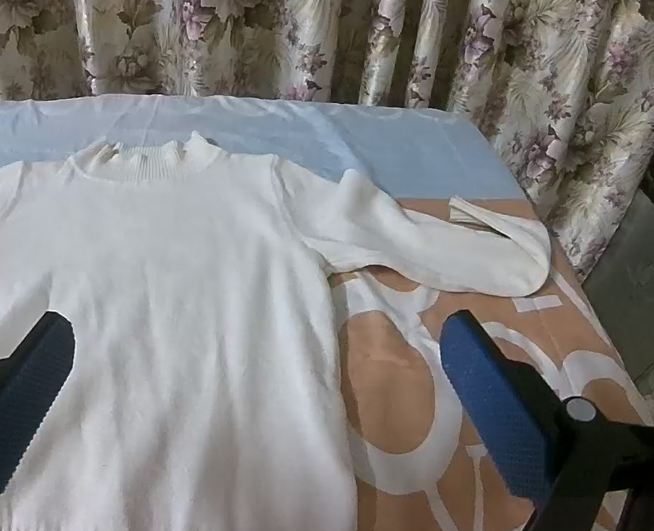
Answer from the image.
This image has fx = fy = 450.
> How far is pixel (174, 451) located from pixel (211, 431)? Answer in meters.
0.031 m
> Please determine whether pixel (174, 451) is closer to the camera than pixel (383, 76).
yes
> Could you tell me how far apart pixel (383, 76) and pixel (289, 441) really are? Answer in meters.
0.701 m
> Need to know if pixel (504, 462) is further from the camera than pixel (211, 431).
no
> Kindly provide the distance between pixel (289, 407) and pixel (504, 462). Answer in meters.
0.252 m
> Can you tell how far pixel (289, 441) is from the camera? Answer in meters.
0.299 m
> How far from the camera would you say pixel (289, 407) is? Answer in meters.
0.318 m
